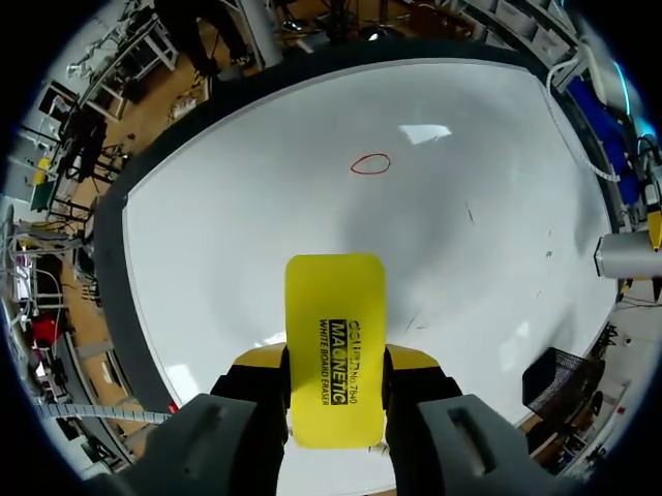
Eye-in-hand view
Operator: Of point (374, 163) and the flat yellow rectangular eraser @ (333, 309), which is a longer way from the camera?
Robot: point (374, 163)
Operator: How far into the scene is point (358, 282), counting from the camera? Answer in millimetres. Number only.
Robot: 102
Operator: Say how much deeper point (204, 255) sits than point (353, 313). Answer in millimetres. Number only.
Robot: 113
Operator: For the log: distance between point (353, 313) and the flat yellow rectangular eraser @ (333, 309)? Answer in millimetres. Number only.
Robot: 9
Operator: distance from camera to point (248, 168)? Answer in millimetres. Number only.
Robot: 215
